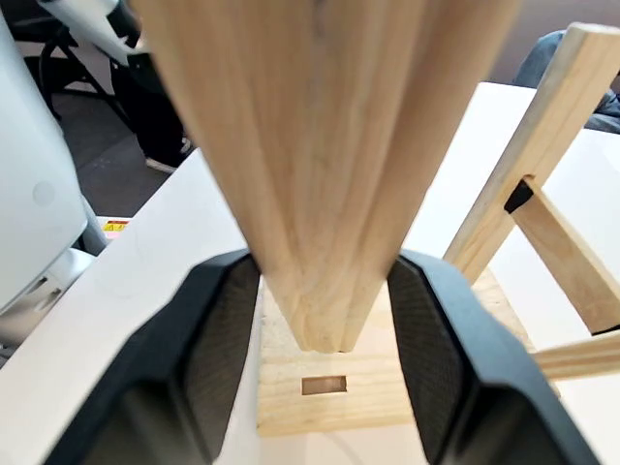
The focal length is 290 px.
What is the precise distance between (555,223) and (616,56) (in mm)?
103

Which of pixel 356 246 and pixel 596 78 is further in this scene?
pixel 596 78

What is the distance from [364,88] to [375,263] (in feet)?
0.171

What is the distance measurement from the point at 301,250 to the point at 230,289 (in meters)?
0.022

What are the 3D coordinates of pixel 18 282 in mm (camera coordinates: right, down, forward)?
(-238, 30, 234)

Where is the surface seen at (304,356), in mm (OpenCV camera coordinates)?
(-9, 92, 242)

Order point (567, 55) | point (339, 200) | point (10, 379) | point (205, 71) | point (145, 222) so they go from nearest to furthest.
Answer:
1. point (205, 71)
2. point (339, 200)
3. point (567, 55)
4. point (10, 379)
5. point (145, 222)

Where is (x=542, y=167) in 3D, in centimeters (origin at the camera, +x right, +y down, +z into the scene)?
(16.4, -5.7, 21.4)

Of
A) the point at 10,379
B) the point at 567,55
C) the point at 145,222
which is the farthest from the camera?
the point at 145,222

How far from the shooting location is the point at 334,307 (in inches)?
4.54

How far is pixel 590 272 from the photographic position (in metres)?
0.175

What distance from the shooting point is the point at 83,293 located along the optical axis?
293 millimetres

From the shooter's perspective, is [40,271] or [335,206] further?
[40,271]

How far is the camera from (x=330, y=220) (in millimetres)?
72

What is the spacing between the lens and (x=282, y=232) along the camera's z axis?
0.250ft

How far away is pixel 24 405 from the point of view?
0.226 metres

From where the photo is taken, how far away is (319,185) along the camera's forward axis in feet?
0.209

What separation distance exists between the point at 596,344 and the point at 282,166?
194 millimetres

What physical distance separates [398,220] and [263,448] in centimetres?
22.1

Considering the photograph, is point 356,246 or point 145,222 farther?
point 145,222

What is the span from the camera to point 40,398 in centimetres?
23.0

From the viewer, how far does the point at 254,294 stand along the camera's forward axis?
0.304ft

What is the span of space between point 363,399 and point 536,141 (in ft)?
0.726
